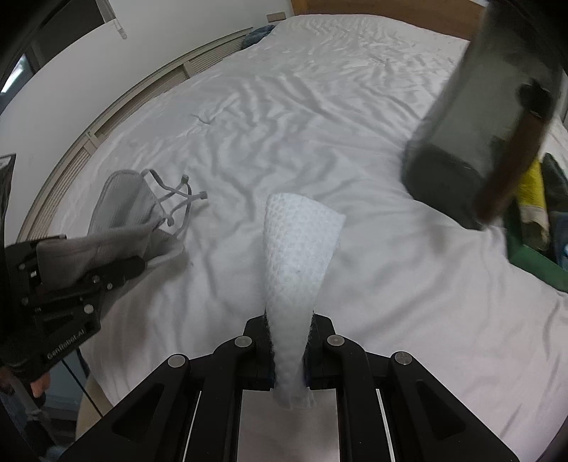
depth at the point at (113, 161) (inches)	13.9
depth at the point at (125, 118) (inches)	32.8
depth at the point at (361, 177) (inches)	8.2
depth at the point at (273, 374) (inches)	2.9
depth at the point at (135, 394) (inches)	1.8
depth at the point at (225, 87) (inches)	15.6
